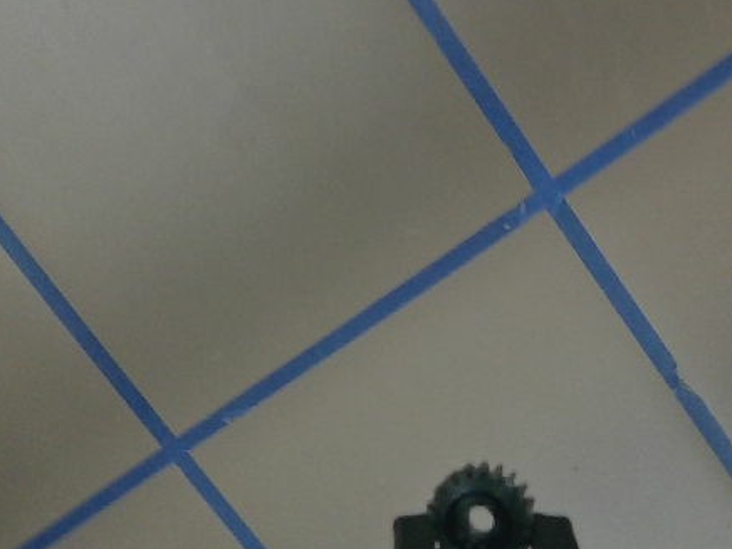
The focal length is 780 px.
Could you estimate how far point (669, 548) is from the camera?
39.8 centimetres

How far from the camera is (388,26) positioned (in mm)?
368

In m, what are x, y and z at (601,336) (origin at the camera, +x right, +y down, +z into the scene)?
(0.117, 0.031, 0.381)

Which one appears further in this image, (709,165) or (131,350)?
(131,350)

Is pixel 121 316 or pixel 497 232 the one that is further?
pixel 121 316

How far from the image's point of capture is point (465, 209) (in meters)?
0.379

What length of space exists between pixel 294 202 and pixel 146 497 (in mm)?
186

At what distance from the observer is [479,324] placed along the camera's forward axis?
0.390m

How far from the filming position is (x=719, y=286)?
0.367 m

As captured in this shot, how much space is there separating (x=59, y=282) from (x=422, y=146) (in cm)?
20.3

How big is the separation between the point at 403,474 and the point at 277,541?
8.2 centimetres

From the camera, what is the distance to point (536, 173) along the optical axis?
1.216 feet

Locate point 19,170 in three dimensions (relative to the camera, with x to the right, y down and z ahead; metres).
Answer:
(-0.176, -0.053, 0.412)

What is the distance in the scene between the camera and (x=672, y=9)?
1.137 ft

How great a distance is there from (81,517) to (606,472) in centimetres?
29.0

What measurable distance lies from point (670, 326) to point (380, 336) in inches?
5.70

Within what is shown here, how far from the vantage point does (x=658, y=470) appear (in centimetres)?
39.0

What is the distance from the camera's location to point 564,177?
36.9 cm

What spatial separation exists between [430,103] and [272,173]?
0.085 meters

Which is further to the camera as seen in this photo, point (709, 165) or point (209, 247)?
point (209, 247)

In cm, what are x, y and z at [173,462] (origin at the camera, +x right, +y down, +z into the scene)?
(-10.4, 10.2, 43.2)
